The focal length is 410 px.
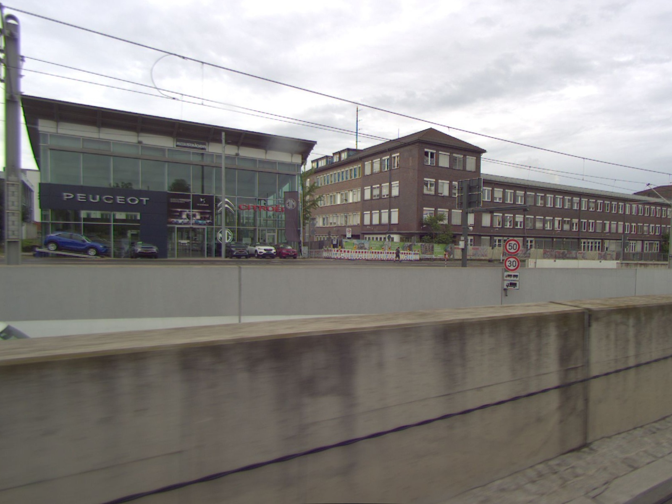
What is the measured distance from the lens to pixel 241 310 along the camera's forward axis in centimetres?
1124

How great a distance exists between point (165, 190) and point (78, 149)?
24.2 feet

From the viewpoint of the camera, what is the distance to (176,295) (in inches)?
412

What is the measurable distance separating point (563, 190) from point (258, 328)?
76.5 m

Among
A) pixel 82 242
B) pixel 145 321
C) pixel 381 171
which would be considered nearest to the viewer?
pixel 145 321

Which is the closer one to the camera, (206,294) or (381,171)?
(206,294)

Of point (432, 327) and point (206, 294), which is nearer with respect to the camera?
point (206, 294)

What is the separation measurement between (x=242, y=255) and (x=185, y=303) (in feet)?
91.4

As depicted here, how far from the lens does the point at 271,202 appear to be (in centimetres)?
4476

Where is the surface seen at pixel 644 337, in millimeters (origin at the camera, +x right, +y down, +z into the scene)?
(2572, 680, 3334)

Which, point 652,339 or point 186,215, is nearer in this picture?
point 652,339

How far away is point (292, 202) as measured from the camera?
137ft

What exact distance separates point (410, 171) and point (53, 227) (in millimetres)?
40145

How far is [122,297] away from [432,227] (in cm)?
5078

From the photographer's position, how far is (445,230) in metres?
54.4

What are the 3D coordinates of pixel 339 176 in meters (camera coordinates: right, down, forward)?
(0.63, -13.03, 74.41)

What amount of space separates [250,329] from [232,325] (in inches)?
19.0

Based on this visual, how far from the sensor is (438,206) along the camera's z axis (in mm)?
57405

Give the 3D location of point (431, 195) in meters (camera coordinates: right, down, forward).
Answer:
(13.20, -7.50, 56.59)

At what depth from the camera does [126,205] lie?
38.0 metres

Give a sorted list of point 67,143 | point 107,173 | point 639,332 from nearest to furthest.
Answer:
point 639,332
point 67,143
point 107,173

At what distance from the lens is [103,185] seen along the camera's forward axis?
37.0 metres

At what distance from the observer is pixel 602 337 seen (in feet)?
9.88
